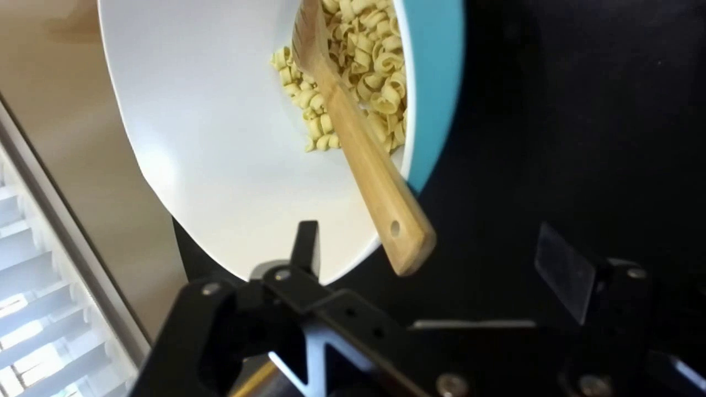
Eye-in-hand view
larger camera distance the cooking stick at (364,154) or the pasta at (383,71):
pasta
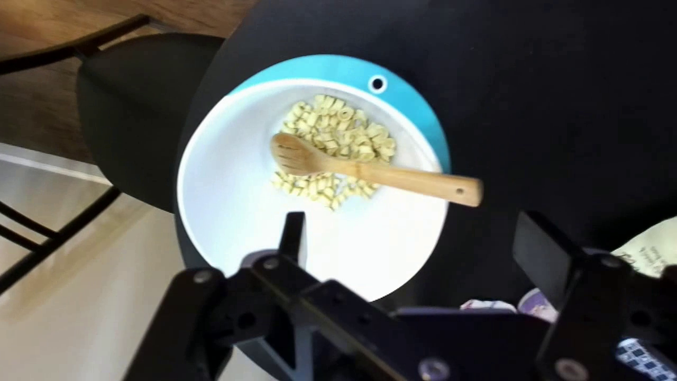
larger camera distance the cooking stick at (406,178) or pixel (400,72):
pixel (400,72)
